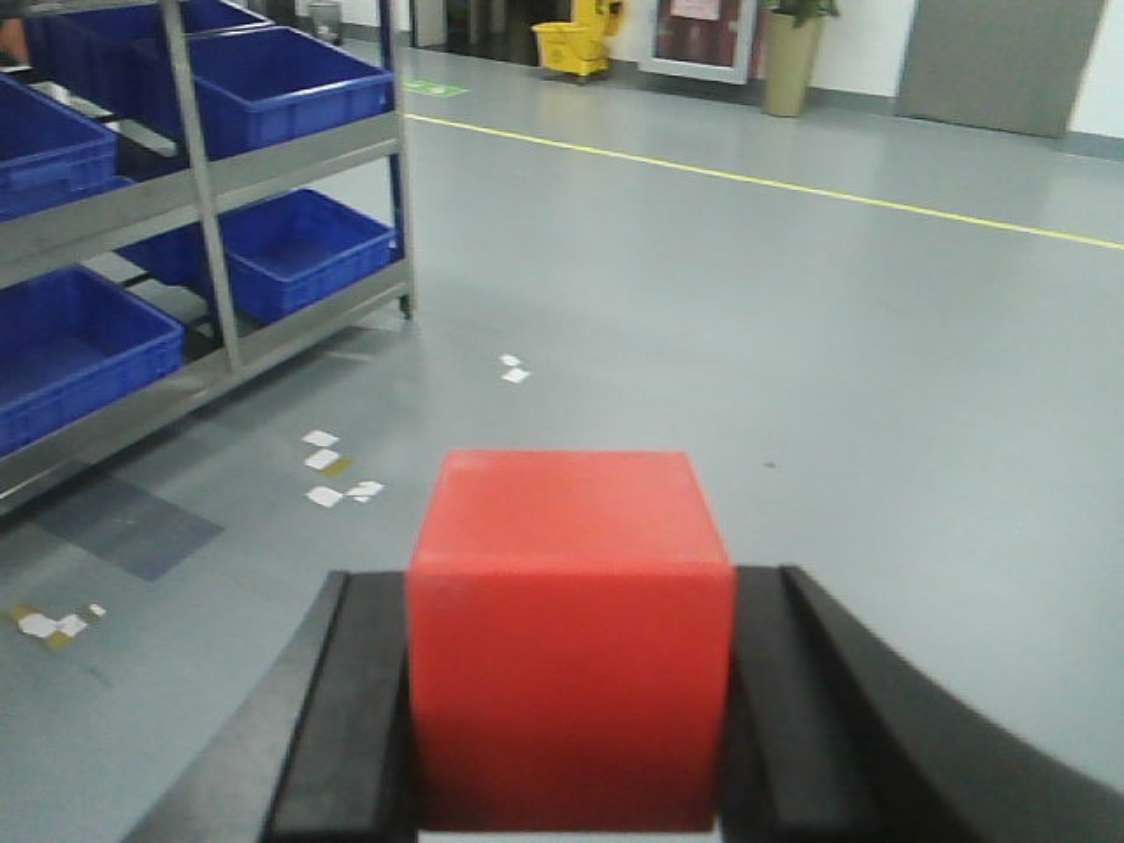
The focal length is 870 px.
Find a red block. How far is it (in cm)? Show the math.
Location: (571, 575)
Edge pixels: (410, 641), (729, 641)
Size in the image = 729 − 410 = 319 px
Physical size ≈ 3.2 cm
Distance from the camera = focal length × physical size ÷ size in the image = 870 × 3.2 ÷ 319 = 8.7 cm
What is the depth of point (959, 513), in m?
1.75
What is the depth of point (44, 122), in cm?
158.2
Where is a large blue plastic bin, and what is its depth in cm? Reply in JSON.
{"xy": [83, 343], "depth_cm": 182.7}
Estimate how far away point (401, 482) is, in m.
1.78
